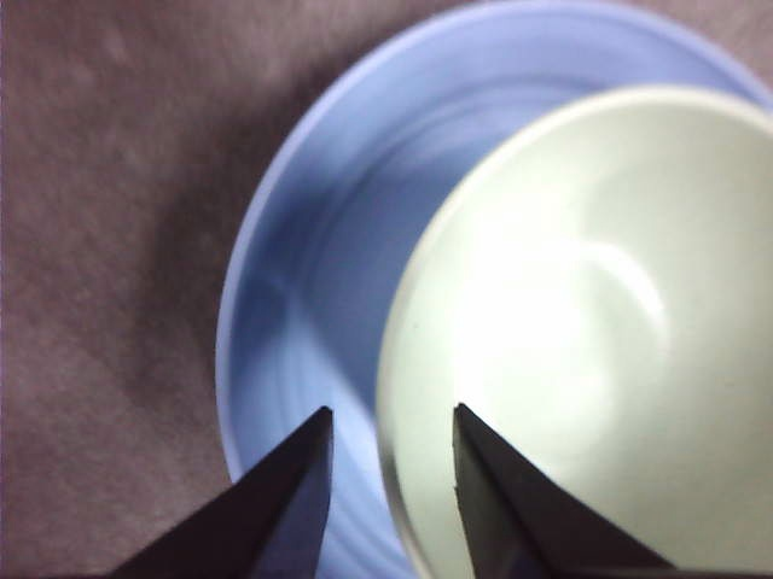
Operator: What's the spacing between the jaw tips and the blue plate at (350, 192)? Report lengths in centimetres.
Robot: approximately 6.8 centimetres
